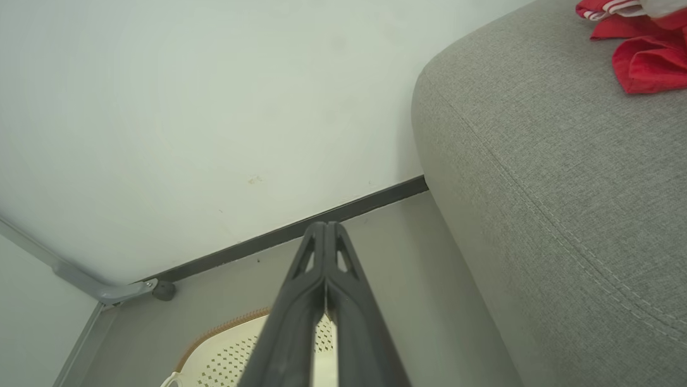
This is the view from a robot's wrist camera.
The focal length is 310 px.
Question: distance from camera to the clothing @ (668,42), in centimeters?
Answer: 23.0 cm.

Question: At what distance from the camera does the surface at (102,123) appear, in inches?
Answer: 24.2 in.

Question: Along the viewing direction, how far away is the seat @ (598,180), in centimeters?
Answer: 21.1 cm.

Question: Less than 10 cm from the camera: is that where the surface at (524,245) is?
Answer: Nope.

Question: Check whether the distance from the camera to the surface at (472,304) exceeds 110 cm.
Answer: Nope.

